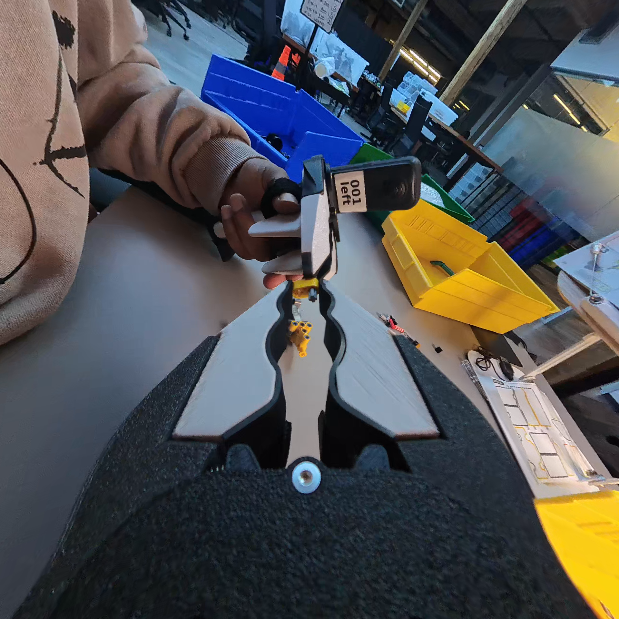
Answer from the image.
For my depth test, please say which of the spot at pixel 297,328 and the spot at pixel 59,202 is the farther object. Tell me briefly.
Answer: the spot at pixel 297,328
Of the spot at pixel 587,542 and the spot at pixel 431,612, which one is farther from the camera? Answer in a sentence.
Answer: That would be the spot at pixel 587,542.
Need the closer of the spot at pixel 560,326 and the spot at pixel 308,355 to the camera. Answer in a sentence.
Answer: The spot at pixel 308,355 is closer to the camera.
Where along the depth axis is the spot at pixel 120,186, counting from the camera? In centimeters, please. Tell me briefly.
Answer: Approximately 29.7 centimetres.
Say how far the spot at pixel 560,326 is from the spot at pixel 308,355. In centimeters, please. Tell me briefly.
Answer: approx 453.0 centimetres
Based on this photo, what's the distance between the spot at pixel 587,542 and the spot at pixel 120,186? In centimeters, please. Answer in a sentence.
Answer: It's about 58.6 centimetres.
